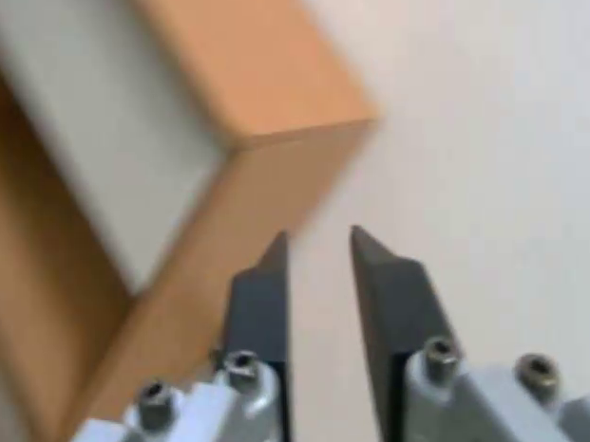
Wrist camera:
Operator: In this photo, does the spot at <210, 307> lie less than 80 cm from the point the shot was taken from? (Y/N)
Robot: Y
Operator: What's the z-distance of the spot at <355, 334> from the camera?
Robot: 72.8 cm
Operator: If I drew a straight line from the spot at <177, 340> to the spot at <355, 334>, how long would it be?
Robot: 28.9 cm
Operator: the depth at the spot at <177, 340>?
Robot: 56.8 cm
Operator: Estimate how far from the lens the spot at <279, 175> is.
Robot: 47.3 cm
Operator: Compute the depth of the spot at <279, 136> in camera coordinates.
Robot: 40.9 cm
